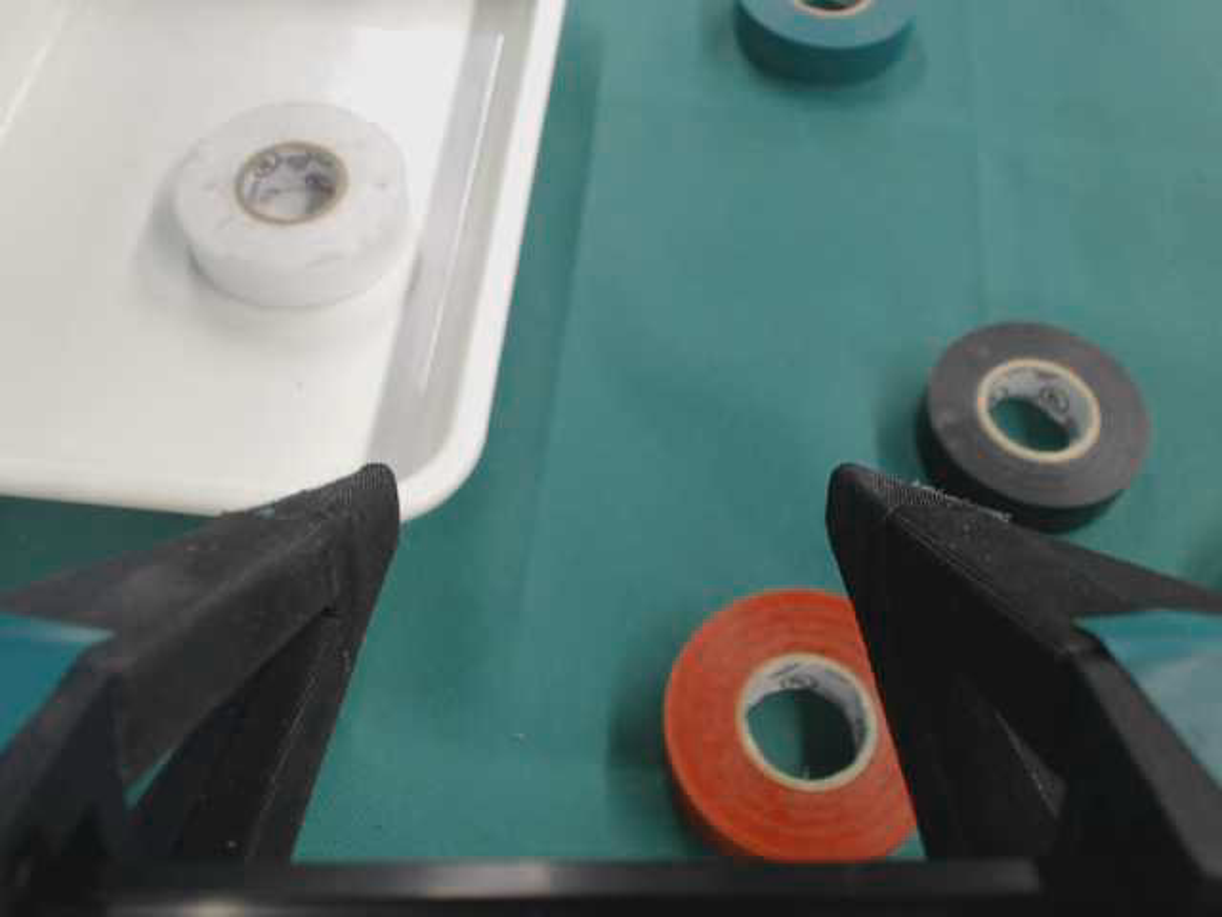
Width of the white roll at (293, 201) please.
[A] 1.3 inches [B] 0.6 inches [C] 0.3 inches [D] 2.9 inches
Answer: [D]
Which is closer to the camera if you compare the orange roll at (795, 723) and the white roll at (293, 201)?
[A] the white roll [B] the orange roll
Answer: [B]
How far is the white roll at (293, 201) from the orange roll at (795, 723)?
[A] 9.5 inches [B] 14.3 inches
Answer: [A]
